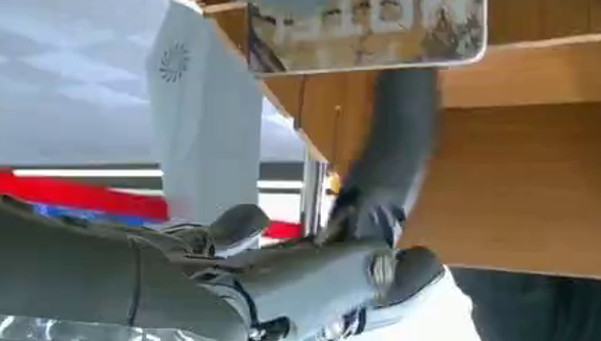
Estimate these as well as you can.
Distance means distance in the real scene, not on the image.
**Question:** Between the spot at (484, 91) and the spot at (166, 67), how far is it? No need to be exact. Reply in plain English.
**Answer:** Measured point to point, the spot at (166, 67) and the spot at (484, 91) are 119 centimetres apart.

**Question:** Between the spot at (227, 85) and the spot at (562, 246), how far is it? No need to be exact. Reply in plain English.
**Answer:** Measured point to point, the spot at (562, 246) and the spot at (227, 85) are 114 centimetres apart.

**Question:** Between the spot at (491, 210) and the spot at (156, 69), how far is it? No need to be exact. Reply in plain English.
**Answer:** Measured point to point, the spot at (156, 69) and the spot at (491, 210) are 124 centimetres apart.

